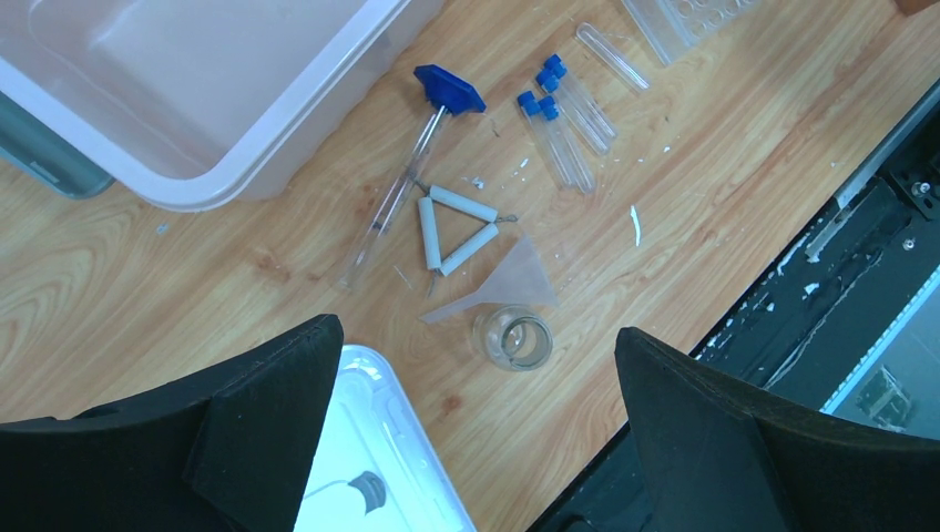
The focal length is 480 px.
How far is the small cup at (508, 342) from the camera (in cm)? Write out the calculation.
Real span ≈ 4.1 cm
Endpoints: (493, 360), (534, 314)
Span in pixels = √((534 − 493)² + (360 − 314)²) = 62 px
Depth = focal length × real span / span in pixels = 480 × 4.1 / 62 = 31.7 cm
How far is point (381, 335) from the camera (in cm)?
36.3
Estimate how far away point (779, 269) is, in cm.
41.9
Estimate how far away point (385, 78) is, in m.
0.37
